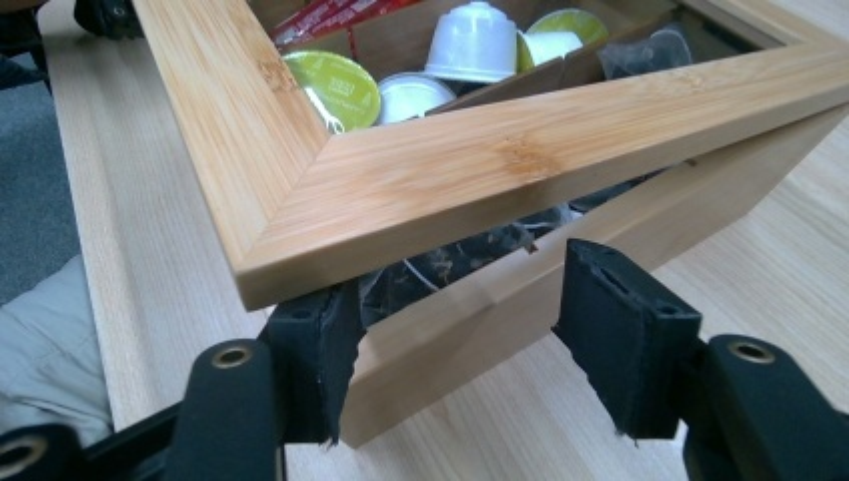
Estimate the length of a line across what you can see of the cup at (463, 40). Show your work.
True span ≈ 4.0 cm
Edge pixels: (432, 37), (516, 46)
Span in the image = √((516 − 432)² + (46 − 37)²) = 84 px
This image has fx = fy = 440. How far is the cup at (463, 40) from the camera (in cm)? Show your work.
Distance = focal length × true span / span in the image = 440 × 4.0 / 84 = 21.0 cm
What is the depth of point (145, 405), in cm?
18.4
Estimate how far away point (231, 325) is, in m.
0.202
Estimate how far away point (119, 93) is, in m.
0.297
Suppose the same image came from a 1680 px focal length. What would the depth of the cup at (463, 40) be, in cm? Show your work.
Distance = focal length × true span / span in the image = 1680 × 4.0 / 84 = 80.0 cm
